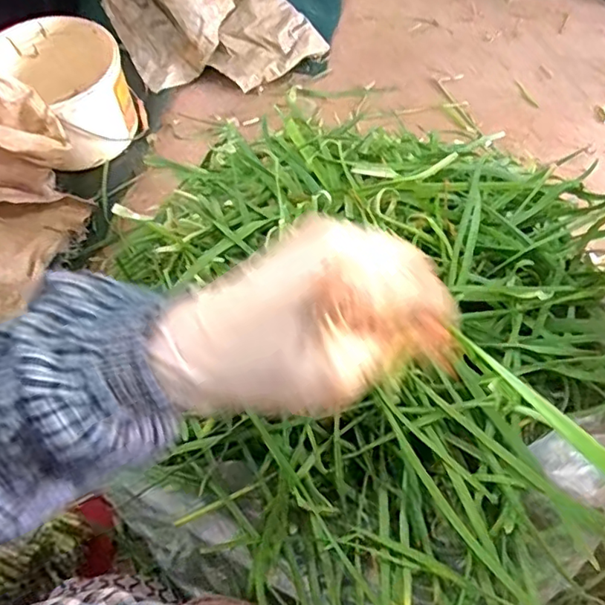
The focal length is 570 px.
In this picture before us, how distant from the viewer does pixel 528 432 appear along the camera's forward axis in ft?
1.39

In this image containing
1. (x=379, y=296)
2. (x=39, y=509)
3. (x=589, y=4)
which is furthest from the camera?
(x=589, y=4)

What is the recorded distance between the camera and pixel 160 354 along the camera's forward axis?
217mm

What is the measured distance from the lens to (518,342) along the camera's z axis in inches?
17.06

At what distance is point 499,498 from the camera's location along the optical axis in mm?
386

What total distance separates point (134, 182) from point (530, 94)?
2.379 ft

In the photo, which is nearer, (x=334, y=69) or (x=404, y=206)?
(x=404, y=206)

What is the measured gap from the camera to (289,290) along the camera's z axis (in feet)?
0.67

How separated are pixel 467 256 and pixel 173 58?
80.4cm

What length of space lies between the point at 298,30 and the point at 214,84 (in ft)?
0.60

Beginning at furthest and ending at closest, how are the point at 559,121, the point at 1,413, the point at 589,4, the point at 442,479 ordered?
the point at 589,4 > the point at 559,121 > the point at 442,479 > the point at 1,413

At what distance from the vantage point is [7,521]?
269 mm

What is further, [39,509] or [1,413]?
[39,509]

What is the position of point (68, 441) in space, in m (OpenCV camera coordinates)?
(-0.090, 0.054, 0.228)

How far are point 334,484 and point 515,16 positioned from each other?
1.07 metres

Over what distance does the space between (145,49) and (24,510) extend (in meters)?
0.90

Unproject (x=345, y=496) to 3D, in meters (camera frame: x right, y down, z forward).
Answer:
(0.035, 0.155, 0.451)

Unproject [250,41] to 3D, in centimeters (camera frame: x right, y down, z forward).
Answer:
(-9.0, -46.6, 103.1)

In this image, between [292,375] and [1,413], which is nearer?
[292,375]

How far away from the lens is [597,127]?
0.99 m

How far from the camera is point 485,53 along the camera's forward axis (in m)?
1.08

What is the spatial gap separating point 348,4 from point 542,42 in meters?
0.39

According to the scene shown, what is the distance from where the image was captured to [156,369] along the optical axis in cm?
22.0
